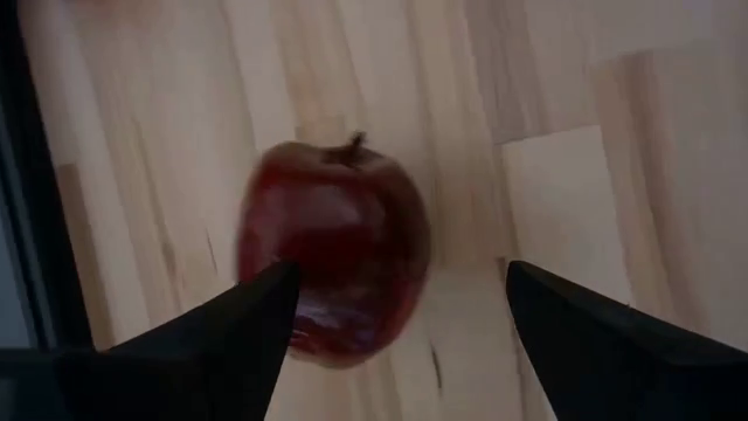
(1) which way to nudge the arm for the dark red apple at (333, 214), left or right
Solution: Should be left.
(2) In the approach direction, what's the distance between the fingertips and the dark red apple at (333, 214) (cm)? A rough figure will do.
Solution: 1 cm ahead.
